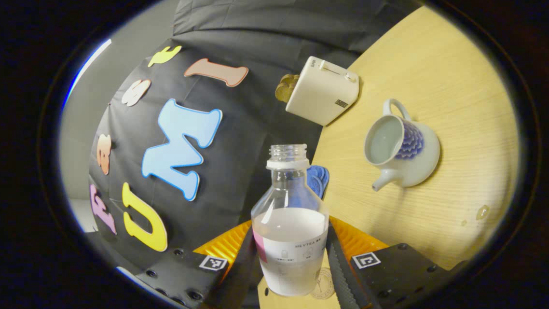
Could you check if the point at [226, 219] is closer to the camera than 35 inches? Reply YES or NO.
YES
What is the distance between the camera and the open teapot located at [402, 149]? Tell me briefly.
About 3.5 inches.
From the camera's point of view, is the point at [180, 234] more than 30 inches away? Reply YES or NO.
NO
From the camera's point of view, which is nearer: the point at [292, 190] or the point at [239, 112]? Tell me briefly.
the point at [292, 190]
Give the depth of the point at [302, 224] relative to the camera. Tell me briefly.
The point at [302, 224] sits about 3.7 inches away.
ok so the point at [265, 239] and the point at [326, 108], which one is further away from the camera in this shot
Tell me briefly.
The point at [326, 108] is the farther one.
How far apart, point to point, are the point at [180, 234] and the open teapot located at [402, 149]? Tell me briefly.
My estimate is 27.9 inches.
